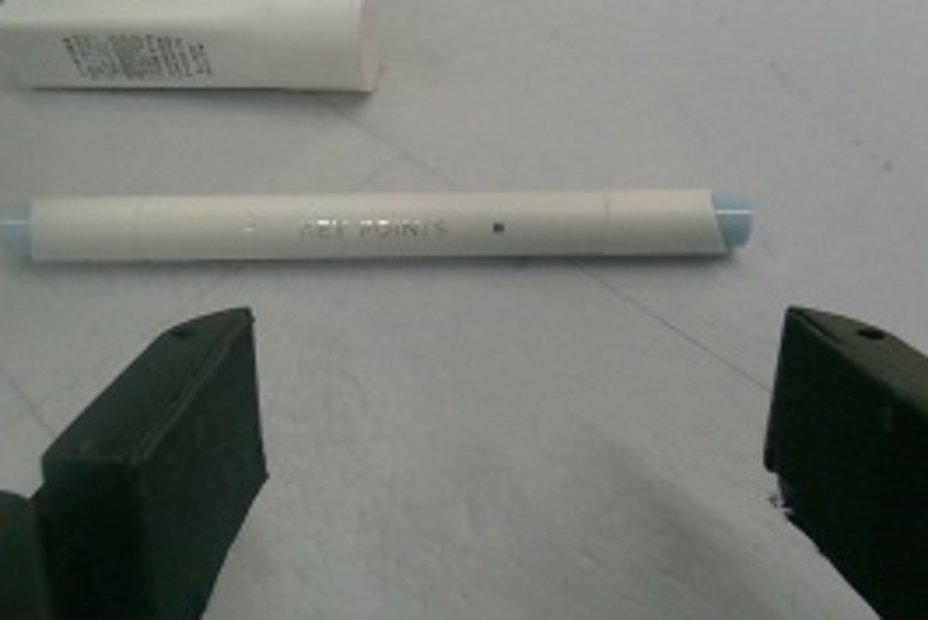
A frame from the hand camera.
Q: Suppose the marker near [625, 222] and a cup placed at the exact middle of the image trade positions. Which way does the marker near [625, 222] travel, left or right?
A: left
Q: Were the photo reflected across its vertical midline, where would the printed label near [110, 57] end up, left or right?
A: right
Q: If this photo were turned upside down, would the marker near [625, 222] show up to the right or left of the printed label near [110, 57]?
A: left
